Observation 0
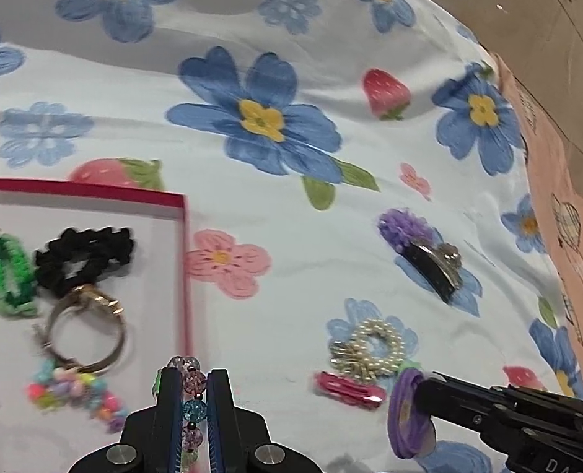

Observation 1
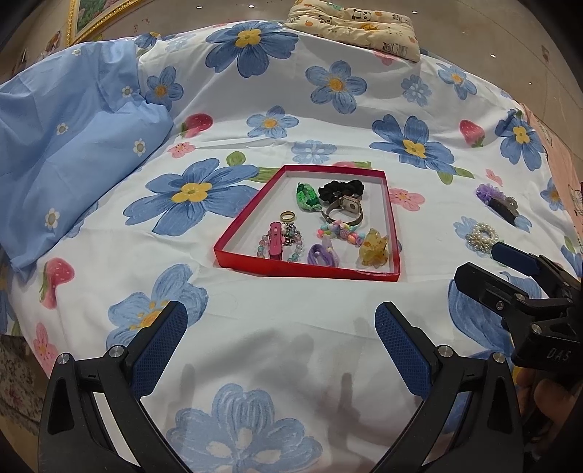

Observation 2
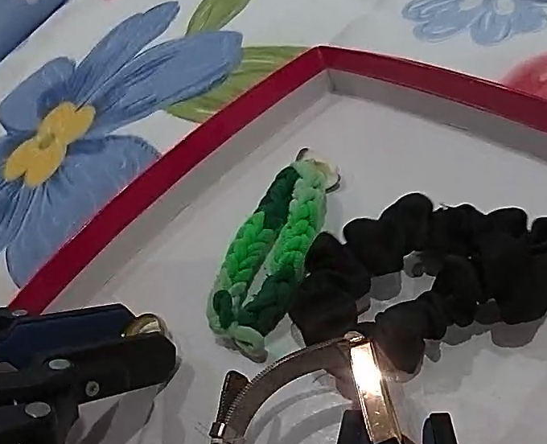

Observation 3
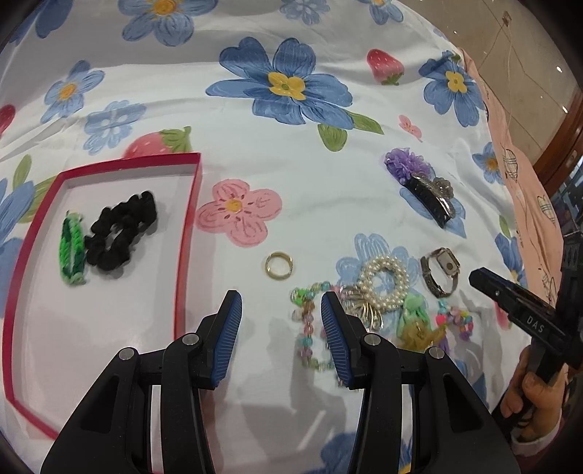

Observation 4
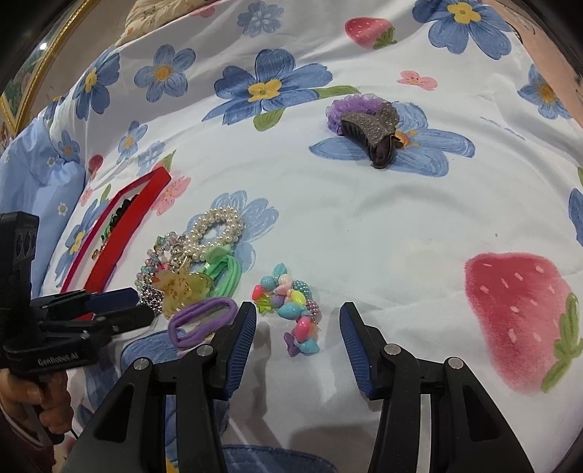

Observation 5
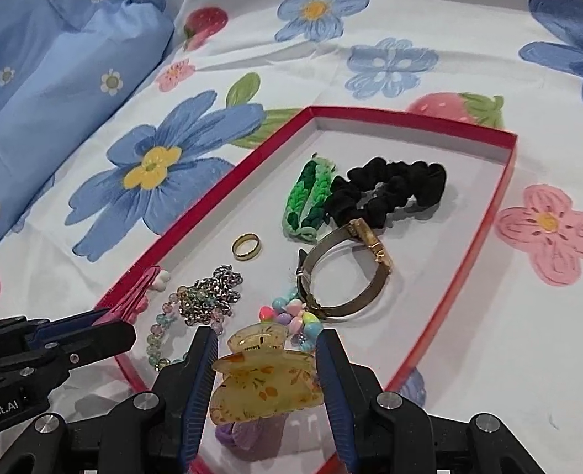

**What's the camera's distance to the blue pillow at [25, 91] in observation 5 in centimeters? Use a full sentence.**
The camera depth at the blue pillow at [25, 91] in observation 5 is 46.2 centimeters.

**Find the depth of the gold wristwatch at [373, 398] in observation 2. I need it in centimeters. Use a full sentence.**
From where the picture was taken, the gold wristwatch at [373, 398] in observation 2 is about 10.5 centimeters away.

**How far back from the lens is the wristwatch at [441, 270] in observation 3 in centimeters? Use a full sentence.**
The z-distance from the camera to the wristwatch at [441, 270] in observation 3 is 22.6 centimeters.

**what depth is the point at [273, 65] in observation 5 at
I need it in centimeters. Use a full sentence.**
The camera sees the point at [273, 65] in observation 5 at a depth of 42.6 centimeters.

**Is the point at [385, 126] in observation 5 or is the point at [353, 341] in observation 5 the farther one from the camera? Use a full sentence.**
Of the point at [385, 126] in observation 5 and the point at [353, 341] in observation 5, the more distant from the viewpoint is the point at [385, 126] in observation 5.

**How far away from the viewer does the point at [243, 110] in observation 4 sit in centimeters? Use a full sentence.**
The point at [243, 110] in observation 4 has a depth from the camera of 36.4 centimeters.

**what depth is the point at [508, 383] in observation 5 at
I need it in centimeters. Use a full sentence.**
The camera depth at the point at [508, 383] in observation 5 is 13.1 centimeters.

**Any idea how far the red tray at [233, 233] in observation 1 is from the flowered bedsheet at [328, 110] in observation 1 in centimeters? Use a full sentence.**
The flowered bedsheet at [328, 110] in observation 1 lies at a distance from the red tray at [233, 233] in observation 1 of about 48.7 centimeters.

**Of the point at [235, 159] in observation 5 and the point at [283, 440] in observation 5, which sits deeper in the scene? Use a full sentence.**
In terms of distance to the camera, between the point at [235, 159] in observation 5 and the point at [283, 440] in observation 5 the larger belongs to the point at [235, 159] in observation 5.

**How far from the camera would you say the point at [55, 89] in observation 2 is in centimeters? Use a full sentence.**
The z-distance from the camera to the point at [55, 89] in observation 2 is 37.6 centimeters.

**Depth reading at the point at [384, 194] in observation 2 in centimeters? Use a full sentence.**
Judging by eye, the point at [384, 194] in observation 2 is 19.3 centimeters from the camera.

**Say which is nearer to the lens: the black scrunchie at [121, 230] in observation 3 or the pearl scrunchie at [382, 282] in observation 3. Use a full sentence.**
Between the pearl scrunchie at [382, 282] in observation 3 and the black scrunchie at [121, 230] in observation 3, the nearer to the camera turns out to be the black scrunchie.

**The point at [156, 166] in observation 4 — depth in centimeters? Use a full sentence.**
Along the camera's viewing axis, the point at [156, 166] in observation 4 is 37.8 centimeters out.

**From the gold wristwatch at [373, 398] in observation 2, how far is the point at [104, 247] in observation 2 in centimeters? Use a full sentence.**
The Euclidean distance from the gold wristwatch at [373, 398] in observation 2 to the point at [104, 247] in observation 2 measures 16.0 centimeters.

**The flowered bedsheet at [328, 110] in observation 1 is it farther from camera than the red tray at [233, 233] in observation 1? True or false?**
true

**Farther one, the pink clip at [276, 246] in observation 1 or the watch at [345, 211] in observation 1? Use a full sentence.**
Of the pink clip at [276, 246] in observation 1 and the watch at [345, 211] in observation 1, the camera is farther from the watch.

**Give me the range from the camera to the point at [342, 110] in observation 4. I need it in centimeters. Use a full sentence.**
The range from the camera to the point at [342, 110] in observation 4 is 23.1 centimeters.

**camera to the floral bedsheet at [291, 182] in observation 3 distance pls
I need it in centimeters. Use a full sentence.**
Judging by eye, the floral bedsheet at [291, 182] in observation 3 is 24.2 centimeters from the camera.

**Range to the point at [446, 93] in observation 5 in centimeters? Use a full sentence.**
The camera depth at the point at [446, 93] in observation 5 is 28.4 centimeters.

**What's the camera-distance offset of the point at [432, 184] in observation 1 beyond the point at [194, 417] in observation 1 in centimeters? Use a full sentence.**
Seen from the camera, the point at [432, 184] in observation 1 lies further off than the point at [194, 417] in observation 1 by about 28.7 centimeters.

